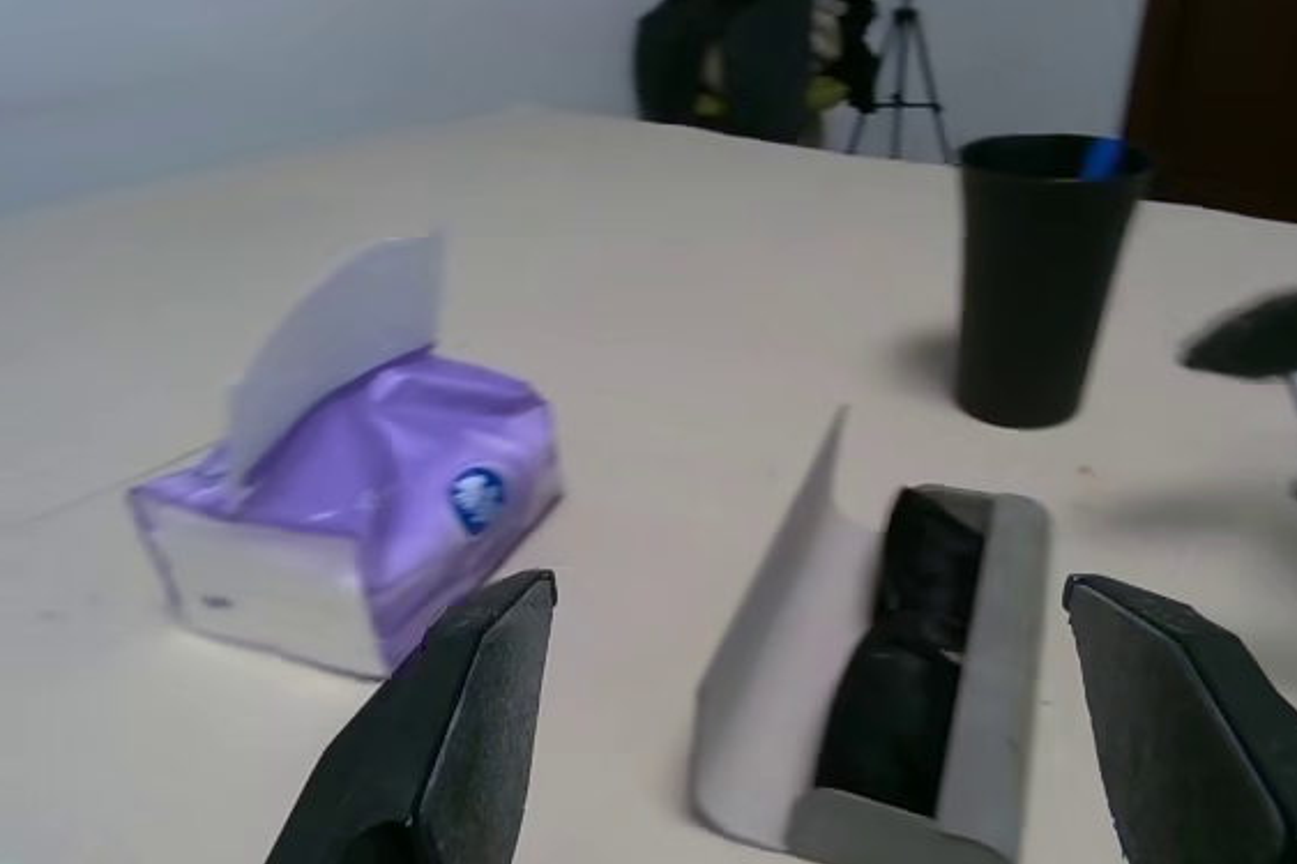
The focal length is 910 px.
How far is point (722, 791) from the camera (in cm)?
24.9
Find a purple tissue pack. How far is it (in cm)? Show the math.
Position in the image: (378, 473)
Endpoints: (201, 632), (469, 364)
Apparent span = √((469 − 201)² + (632 − 364)²) = 379 px
Real span ≈ 13.1 cm
Depth = focal length × real span / apparent span = 910 × 13.1 / 379 = 31.5 cm
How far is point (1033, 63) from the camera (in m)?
2.04
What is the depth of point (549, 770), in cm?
26.0
